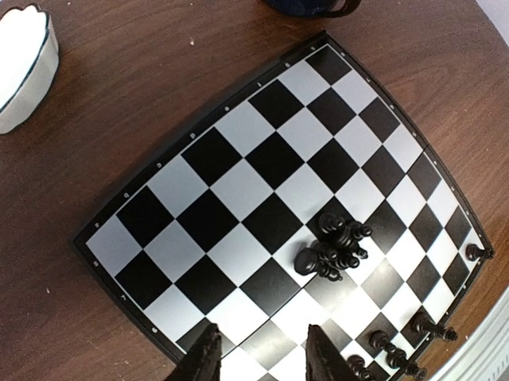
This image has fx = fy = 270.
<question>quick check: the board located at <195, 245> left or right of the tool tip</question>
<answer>Going by the photo, left.</answer>
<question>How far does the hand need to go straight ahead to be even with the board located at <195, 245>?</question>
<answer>The board located at <195, 245> is 3 in ahead.</answer>
